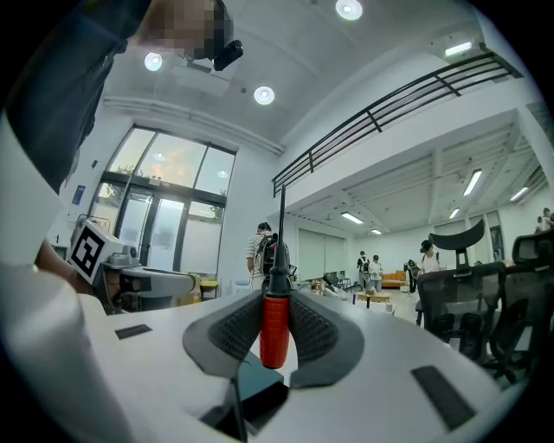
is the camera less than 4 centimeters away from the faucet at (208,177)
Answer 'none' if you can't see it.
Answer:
none
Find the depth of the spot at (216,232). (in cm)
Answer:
325 centimeters or so.
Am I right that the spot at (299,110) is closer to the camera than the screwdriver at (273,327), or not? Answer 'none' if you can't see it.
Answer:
Nope
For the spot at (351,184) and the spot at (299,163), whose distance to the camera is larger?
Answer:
The spot at (299,163), by depth.
